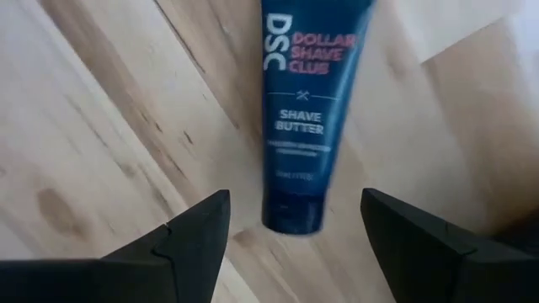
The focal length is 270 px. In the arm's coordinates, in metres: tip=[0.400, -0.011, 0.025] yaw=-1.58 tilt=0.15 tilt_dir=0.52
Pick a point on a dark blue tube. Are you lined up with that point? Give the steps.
Dark blue tube: pixel (315, 29)
Where the gripper would land: (301, 191)
Gap right in the image: about 0.003 m
Gap up in the image: about 0.066 m
Image right, in the arm's axes = (cos(yaw), sin(yaw)) = (cos(-1.58), sin(-1.58)) = (-0.009, -1.000)
Image up, in the arm's axes = (-sin(yaw), cos(yaw)) = (1.000, -0.009)
Move = gap right * image right + gap up * image up = 0.003 * (-0.009, -1.000) + 0.066 * (1.000, -0.009) = (0.066, -0.004) m
New position = tip + move = (0.400, -0.011) + (0.066, -0.004) = (0.466, -0.015) m
Length of the move = sqrt(0.066^2 + (-0.004)^2) = 0.066 m
Lined up (within 0.02 m)? 0.066 >= 0.02, so no
